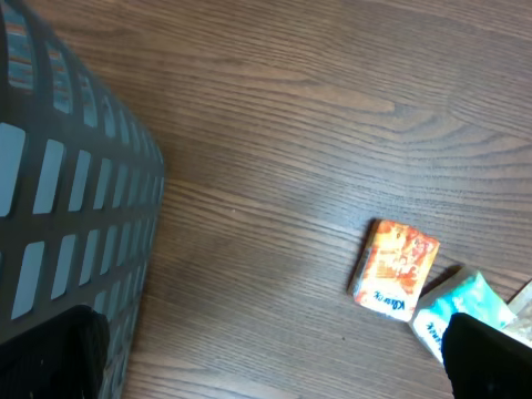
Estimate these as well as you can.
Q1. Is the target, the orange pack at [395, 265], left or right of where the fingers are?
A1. right

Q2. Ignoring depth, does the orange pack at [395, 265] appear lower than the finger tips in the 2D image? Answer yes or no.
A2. no

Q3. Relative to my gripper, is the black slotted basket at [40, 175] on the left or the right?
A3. left

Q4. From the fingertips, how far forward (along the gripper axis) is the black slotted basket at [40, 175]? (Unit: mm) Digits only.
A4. 40

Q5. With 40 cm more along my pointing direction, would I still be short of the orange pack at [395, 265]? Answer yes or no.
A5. no

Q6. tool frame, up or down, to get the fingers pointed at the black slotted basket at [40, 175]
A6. up

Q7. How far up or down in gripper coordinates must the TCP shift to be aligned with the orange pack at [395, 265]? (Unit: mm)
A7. 111 down

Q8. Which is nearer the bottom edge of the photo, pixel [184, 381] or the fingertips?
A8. pixel [184, 381]

